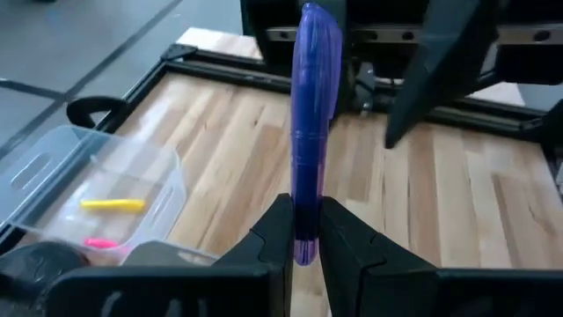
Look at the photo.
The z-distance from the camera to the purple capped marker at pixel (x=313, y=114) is 88 mm.
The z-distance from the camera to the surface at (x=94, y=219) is 391 mm.
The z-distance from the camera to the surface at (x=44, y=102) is 1846 mm.
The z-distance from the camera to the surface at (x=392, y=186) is 438 mm.
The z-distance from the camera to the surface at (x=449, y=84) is 139 mm.
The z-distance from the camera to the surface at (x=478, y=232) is 392 mm.
